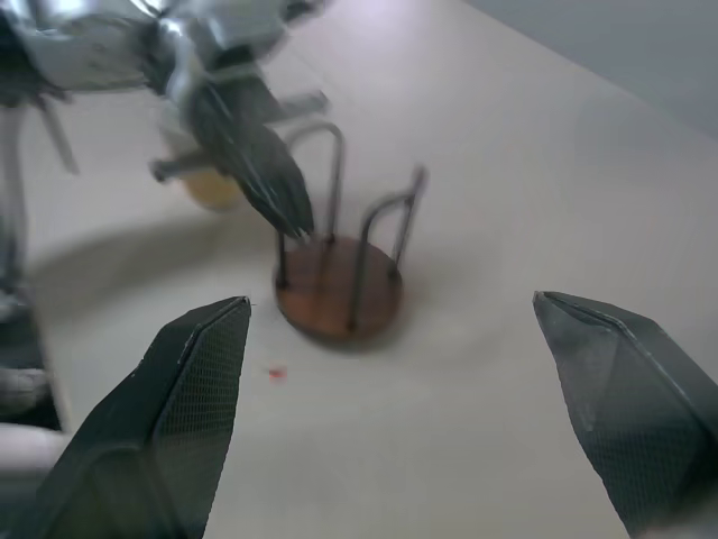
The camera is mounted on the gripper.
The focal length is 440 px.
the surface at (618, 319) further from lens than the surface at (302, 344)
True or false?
false
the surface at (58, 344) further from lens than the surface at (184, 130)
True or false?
true
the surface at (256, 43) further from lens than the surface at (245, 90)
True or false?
false
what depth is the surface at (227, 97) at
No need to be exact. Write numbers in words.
two hundred forty-five millimetres
